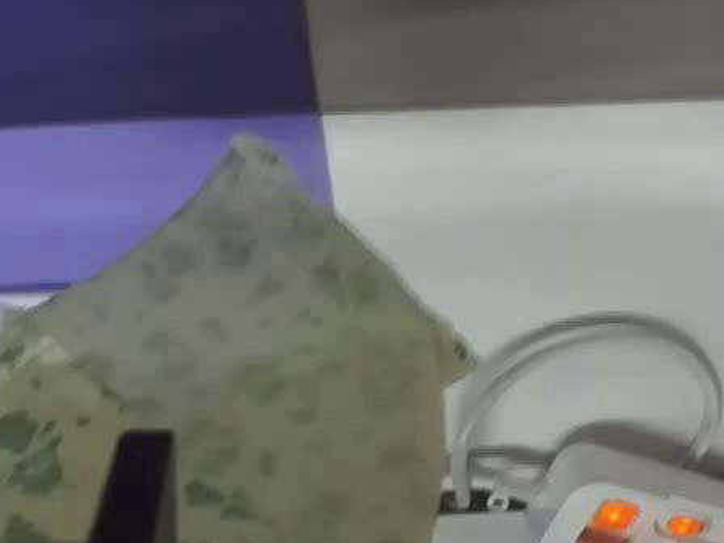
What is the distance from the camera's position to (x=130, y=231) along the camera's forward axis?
2.061 ft

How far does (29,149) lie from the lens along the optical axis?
1.977 feet

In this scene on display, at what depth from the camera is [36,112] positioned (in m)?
0.593

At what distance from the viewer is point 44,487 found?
30.5 centimetres

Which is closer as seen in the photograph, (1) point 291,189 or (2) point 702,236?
(1) point 291,189

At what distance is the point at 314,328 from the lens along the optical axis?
40.3cm

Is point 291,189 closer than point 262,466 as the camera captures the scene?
No

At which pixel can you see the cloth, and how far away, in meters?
(273, 390), 0.378 meters

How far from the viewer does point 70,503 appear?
0.307 metres

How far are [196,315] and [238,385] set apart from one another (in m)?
0.041

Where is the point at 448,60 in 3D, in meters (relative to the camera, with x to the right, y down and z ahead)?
(0.041, -0.103, 0.594)

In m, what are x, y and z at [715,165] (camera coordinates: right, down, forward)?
(0.180, -0.054, 0.630)

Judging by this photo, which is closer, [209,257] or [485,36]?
[209,257]

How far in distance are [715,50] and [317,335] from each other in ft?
0.993

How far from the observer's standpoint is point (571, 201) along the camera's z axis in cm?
63.5

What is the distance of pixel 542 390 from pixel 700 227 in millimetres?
127

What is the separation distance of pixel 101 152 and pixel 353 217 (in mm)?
136

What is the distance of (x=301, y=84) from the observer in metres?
0.594
